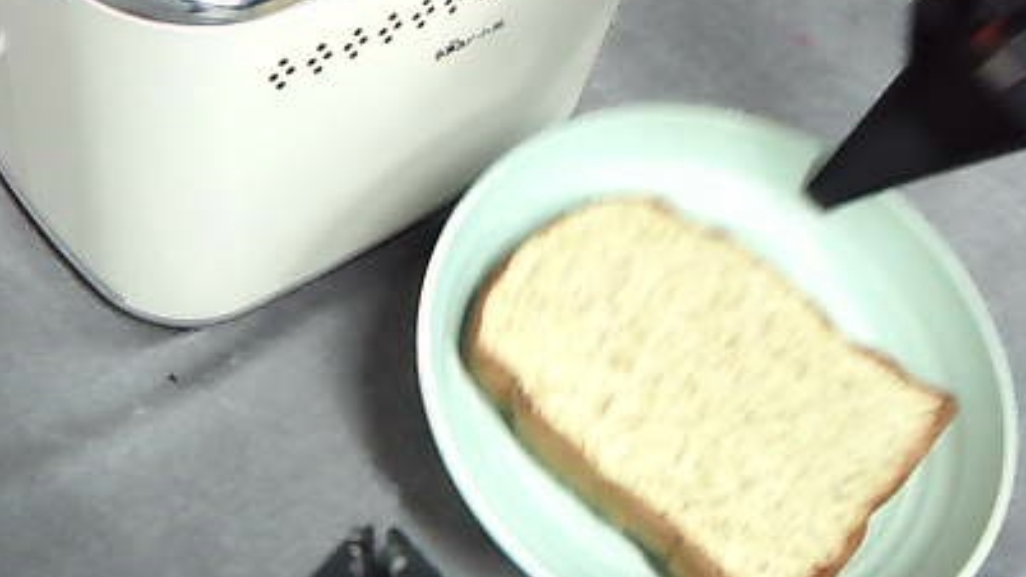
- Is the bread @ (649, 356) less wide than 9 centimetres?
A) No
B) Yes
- A
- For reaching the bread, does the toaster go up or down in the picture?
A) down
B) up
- A
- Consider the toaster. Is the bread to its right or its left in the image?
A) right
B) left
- A
